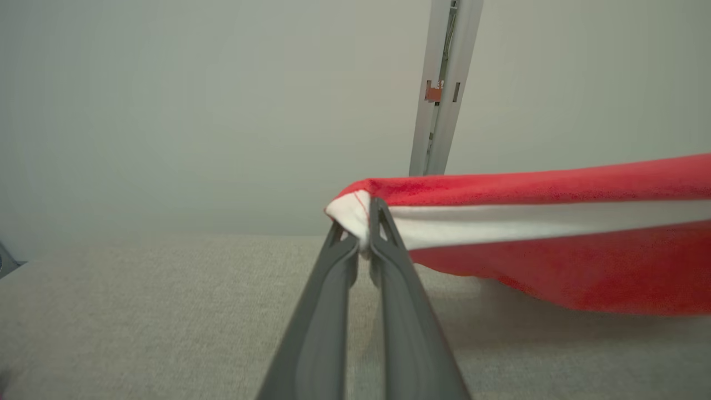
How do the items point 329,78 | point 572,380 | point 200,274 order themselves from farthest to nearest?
point 329,78 > point 200,274 > point 572,380

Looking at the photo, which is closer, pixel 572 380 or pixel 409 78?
pixel 572 380

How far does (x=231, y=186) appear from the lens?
1.807 ft

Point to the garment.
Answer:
(555, 266)

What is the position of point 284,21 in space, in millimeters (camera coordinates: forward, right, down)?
(412, -110, -262)

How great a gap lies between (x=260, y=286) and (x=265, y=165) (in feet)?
1.043

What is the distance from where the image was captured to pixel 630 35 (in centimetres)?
42.2

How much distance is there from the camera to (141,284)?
259 millimetres

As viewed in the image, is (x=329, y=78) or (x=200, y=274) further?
(x=329, y=78)

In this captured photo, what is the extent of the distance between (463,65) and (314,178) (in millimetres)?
335

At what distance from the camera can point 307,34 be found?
0.421 meters

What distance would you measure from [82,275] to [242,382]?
229 mm

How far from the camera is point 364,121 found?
0.492m

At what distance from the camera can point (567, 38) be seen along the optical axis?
42.6 centimetres

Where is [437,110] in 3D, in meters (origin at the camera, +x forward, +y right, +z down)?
(0.486, 0.147, -0.146)

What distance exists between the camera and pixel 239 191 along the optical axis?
1.824ft

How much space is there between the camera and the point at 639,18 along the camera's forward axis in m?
0.409

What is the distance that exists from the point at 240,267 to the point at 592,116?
2.085ft
